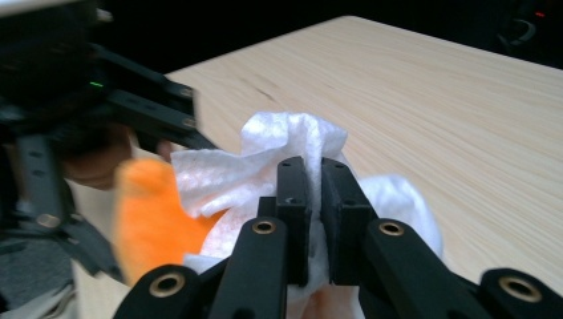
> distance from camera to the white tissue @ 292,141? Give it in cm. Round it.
11 centimetres
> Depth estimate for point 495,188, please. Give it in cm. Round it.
25 centimetres
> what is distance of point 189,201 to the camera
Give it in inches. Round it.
4 inches
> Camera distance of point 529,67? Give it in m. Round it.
0.40 metres
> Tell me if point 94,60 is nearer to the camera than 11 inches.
Yes
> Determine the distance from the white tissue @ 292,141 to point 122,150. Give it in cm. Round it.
13 centimetres
